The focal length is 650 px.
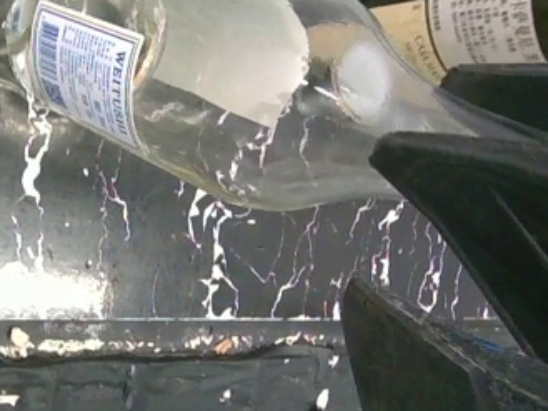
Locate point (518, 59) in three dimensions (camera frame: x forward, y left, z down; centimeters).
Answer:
(28.8, -9.9, -6.0)

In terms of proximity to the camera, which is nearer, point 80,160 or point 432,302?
point 80,160

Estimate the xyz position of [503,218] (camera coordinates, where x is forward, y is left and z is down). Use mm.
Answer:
(188, -61, 4)

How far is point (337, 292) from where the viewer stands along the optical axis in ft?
1.586

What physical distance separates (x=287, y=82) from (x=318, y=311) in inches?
11.36

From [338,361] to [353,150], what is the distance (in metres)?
0.314

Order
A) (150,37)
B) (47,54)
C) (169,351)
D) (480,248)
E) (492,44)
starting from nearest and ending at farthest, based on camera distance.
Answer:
(480,248)
(150,37)
(47,54)
(492,44)
(169,351)

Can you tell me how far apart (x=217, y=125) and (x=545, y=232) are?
0.328 feet

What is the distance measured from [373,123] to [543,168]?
0.055m

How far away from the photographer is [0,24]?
30.2cm

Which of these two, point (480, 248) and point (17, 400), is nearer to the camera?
point (480, 248)

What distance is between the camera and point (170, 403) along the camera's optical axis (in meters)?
0.400

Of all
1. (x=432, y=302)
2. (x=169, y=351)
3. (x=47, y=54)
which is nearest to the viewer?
(x=47, y=54)

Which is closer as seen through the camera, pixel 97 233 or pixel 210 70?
pixel 210 70

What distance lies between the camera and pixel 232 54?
8.30 inches

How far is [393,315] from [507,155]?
0.073 meters

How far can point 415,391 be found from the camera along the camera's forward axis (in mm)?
116

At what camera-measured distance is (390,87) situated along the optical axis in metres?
0.212

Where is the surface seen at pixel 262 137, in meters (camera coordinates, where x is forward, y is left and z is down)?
(0.215, 0.004, -0.022)

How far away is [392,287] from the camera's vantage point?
0.523 meters

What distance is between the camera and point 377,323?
13.5 cm

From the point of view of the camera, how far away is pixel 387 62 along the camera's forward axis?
0.705 feet
